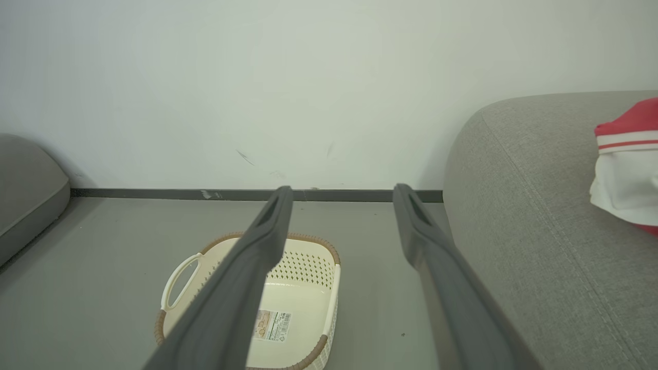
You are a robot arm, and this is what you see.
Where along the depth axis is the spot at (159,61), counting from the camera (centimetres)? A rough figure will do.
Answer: That's 57 cm.
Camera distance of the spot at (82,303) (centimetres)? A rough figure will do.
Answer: I'd estimate 61 cm.
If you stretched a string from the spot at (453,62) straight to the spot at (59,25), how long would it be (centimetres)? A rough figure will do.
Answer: roughly 87 cm
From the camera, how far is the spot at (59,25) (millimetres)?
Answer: Looks like 543 mm.
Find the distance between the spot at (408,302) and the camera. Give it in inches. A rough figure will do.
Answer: Around 20 in.
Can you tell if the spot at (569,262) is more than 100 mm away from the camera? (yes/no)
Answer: Yes.
